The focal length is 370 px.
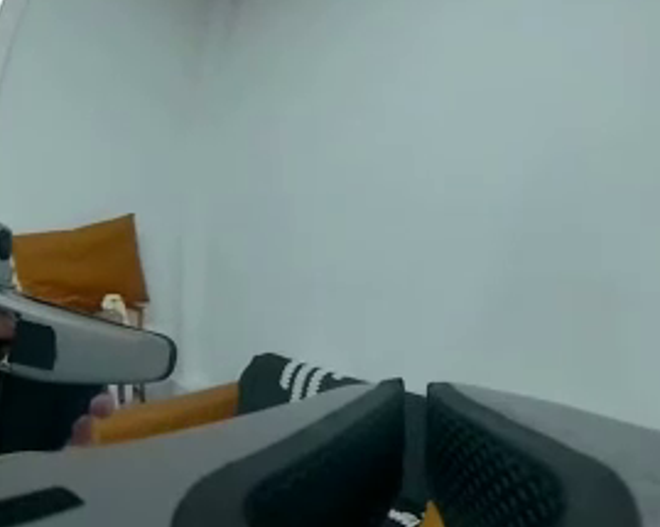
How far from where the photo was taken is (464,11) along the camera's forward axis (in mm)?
956

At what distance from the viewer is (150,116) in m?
1.71

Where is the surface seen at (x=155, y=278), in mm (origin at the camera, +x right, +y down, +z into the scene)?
(-829, 85, 1779)

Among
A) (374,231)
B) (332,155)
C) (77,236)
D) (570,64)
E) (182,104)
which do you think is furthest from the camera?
(182,104)

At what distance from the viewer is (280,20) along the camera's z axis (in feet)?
5.04

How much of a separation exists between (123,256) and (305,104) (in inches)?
39.68

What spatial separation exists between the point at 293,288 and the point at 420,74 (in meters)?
0.88

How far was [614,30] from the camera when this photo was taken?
671 mm

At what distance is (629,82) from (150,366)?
3.540ft

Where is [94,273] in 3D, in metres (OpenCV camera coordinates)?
(-0.972, 0.066, 1.490)

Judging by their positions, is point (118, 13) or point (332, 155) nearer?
point (332, 155)

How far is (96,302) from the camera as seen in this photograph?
149.2cm

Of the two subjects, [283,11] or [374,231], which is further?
[283,11]

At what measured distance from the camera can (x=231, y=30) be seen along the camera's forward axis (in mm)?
1801

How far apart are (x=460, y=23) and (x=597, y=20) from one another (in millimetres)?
432

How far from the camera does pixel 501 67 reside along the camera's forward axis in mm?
890

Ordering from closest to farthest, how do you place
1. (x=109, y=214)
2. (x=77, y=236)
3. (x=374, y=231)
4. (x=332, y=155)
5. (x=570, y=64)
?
(x=570, y=64)
(x=374, y=231)
(x=332, y=155)
(x=77, y=236)
(x=109, y=214)

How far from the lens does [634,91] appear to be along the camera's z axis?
0.66m

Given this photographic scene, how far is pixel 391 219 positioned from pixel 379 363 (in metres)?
0.45

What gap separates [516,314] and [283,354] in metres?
0.88

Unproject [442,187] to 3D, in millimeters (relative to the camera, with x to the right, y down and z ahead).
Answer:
(322, -215, 1017)

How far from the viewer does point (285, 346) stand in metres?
1.43

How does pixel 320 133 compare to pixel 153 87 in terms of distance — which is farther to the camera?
pixel 153 87
